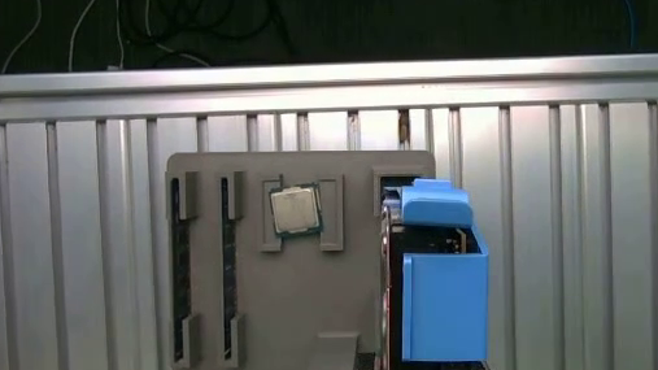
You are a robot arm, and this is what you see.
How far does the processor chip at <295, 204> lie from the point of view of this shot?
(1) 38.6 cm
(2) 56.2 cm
(1)
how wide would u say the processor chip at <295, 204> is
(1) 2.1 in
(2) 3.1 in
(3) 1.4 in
(3)
